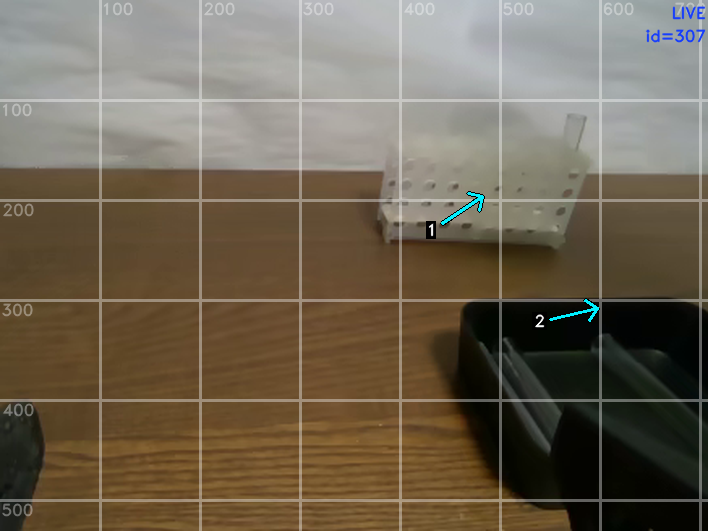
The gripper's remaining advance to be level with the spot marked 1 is 15.3 inches.
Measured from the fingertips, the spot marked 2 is 13.6 inches away.
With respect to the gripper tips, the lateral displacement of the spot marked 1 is 6.4 inches to the right.
